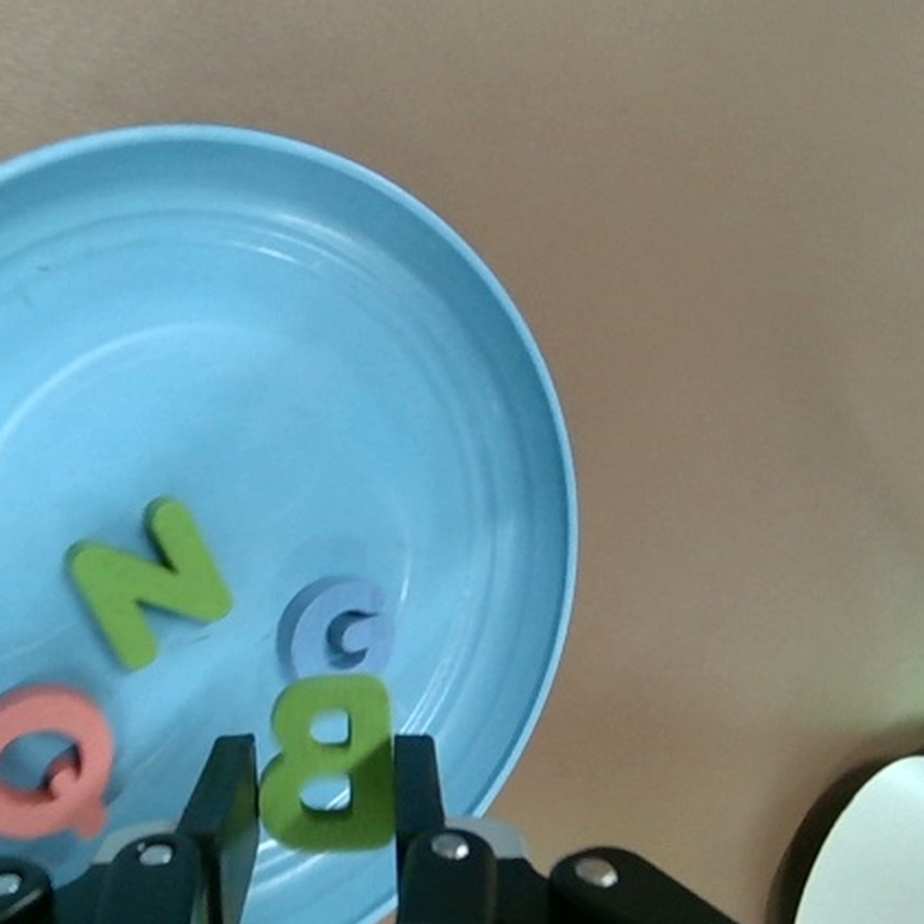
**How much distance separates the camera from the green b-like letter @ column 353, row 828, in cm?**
Roughly 14.9 cm.

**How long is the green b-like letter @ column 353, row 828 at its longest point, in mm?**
Roughly 30 mm.

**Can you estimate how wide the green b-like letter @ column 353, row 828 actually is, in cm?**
Roughly 2.1 cm.

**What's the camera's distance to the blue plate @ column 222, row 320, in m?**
Roughly 0.205 m.

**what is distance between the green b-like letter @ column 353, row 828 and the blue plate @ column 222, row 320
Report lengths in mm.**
Roughly 119 mm.

